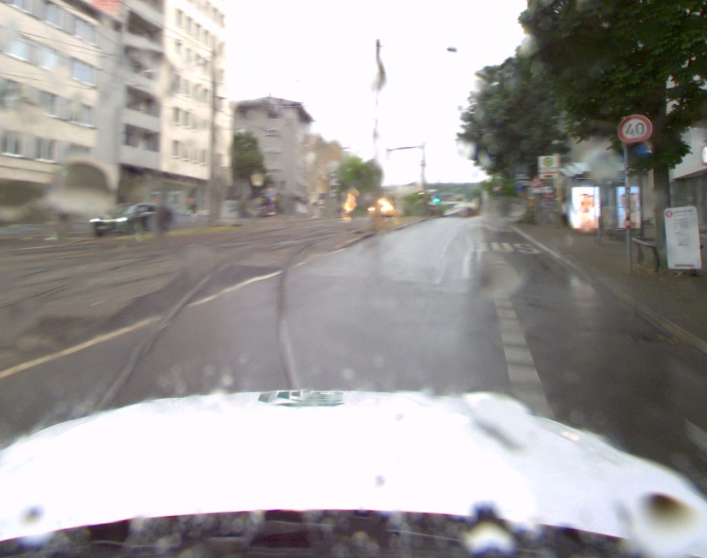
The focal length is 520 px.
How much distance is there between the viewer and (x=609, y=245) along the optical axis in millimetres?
17016

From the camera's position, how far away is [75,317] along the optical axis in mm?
6526

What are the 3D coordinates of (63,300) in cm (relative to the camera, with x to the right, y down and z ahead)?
(-442, 33, 754)

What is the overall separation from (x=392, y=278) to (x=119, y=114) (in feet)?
101

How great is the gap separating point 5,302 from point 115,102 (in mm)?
31291

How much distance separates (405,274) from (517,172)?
33.0m

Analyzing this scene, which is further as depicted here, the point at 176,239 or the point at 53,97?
the point at 53,97

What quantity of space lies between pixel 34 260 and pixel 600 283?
43.8ft

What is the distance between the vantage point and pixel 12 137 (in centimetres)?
2570

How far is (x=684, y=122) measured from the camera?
12593 millimetres

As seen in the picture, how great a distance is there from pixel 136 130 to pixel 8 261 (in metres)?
27.5

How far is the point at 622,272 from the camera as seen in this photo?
11428mm

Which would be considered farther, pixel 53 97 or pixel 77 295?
pixel 53 97

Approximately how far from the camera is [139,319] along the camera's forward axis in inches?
251

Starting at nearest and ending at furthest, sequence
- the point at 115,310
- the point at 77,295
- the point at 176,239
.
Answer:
the point at 115,310 → the point at 77,295 → the point at 176,239

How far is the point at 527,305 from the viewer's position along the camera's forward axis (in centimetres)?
832

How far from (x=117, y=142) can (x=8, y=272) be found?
85.7 feet

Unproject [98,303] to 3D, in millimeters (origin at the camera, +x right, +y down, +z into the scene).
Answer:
(-3759, 361, 7344)

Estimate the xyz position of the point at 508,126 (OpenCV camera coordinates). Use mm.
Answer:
(9519, -9568, 32873)

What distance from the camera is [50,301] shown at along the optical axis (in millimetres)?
7430

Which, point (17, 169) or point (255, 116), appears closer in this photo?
point (17, 169)

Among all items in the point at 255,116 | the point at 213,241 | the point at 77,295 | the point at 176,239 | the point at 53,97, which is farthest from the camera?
the point at 255,116

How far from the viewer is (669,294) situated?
872 cm
